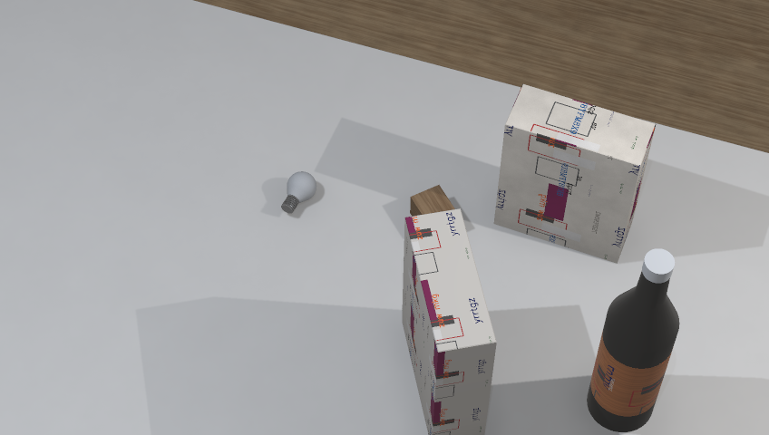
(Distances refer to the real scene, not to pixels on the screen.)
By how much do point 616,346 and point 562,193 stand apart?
253mm

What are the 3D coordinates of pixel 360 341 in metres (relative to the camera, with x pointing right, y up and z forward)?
(-0.028, -0.145, 1.835)

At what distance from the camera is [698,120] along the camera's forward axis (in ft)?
10.332

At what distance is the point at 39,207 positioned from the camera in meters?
1.940

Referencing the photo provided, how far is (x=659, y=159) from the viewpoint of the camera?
1.986 m

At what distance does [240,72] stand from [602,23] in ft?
4.624

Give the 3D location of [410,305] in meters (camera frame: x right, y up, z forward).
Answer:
(0.029, -0.098, 1.744)

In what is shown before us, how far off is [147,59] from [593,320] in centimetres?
68.8

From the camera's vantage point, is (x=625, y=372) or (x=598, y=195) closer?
(x=625, y=372)

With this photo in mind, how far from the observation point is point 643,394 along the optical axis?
169.8cm

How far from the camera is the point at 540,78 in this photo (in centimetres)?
320.9

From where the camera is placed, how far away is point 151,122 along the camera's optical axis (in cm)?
201.4

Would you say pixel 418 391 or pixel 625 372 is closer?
pixel 625 372

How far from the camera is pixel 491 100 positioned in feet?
6.686

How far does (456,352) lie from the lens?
158.5cm

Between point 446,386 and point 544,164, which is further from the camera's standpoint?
point 544,164

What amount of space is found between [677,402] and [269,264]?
1.673 feet
